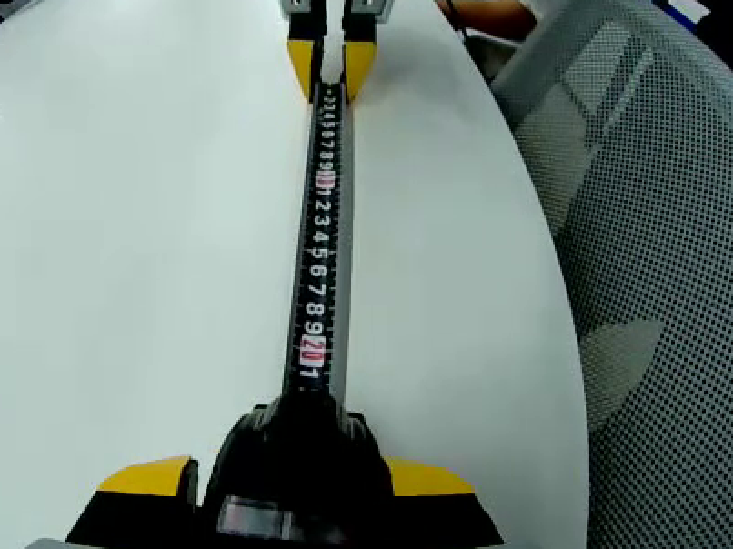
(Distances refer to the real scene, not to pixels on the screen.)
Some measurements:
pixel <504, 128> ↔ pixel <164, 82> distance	306 millimetres
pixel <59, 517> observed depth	113 millimetres
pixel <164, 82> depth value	296 millimetres
